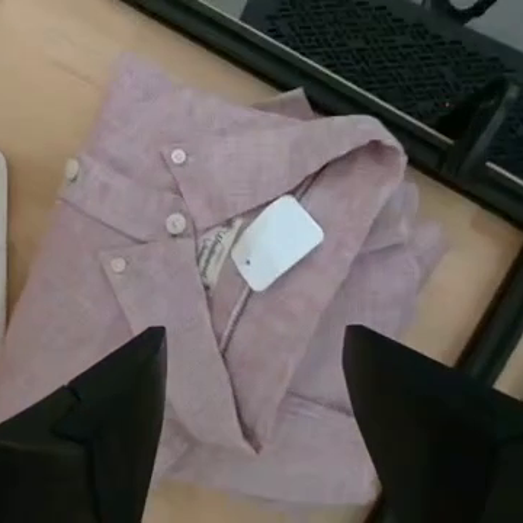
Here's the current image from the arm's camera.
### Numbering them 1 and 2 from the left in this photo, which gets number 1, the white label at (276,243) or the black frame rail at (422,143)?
The white label

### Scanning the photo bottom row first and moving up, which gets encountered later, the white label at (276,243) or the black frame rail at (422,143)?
The black frame rail

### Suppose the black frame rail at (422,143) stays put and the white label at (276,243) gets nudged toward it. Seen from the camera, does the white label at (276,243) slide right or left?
Right

